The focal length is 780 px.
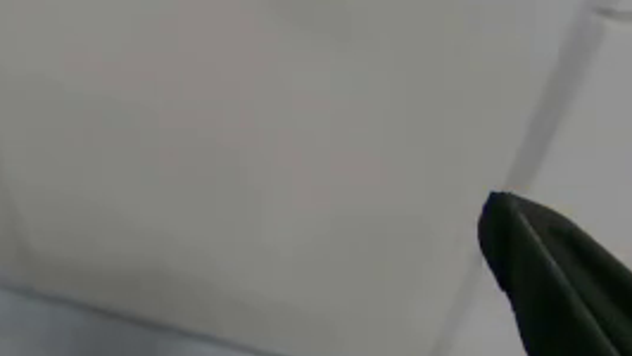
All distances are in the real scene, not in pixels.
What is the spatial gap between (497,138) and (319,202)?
12.4 centimetres

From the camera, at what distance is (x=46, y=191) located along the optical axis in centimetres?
58.3

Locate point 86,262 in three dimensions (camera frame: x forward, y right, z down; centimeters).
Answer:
(65.4, -19.9, 7.3)

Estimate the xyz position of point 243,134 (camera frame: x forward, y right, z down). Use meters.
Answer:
(0.493, -0.046, -0.028)

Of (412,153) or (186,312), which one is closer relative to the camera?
(412,153)

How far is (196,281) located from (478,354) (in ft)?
0.744

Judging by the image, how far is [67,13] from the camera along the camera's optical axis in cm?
44.2

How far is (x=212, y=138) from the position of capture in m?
0.501

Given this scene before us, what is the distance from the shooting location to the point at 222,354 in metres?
0.856

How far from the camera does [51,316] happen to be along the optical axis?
859 millimetres

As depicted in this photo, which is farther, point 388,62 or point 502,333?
point 502,333

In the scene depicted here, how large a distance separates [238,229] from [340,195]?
9.0cm

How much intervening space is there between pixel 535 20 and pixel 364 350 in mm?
345

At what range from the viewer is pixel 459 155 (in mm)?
476

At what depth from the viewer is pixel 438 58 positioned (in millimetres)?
426

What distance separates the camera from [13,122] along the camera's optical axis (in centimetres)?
52.6

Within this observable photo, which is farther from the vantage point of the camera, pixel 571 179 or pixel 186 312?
pixel 186 312

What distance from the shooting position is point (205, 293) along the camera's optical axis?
64.8 cm

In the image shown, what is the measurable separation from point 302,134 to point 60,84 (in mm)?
160

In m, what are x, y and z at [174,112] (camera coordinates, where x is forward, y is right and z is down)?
(0.490, -0.090, -0.042)

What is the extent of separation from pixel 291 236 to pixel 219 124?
11.4cm
